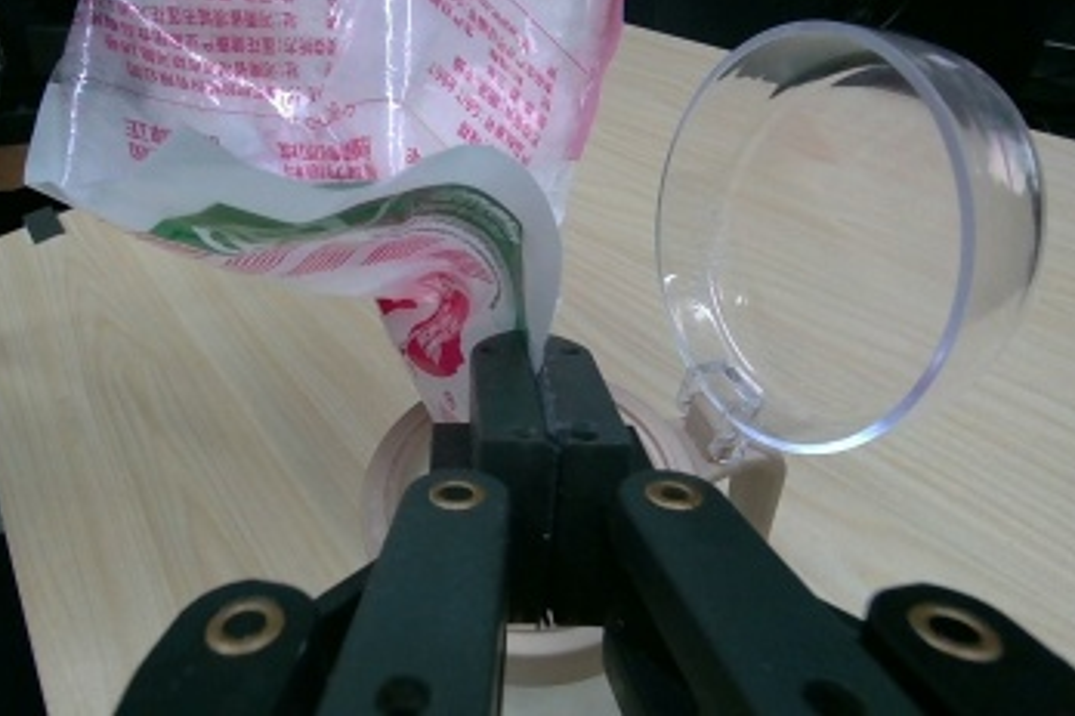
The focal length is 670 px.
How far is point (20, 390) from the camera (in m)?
0.347
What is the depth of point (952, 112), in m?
0.095
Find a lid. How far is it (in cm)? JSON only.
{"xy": [851, 205], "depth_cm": 14.7}
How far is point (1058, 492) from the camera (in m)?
0.243
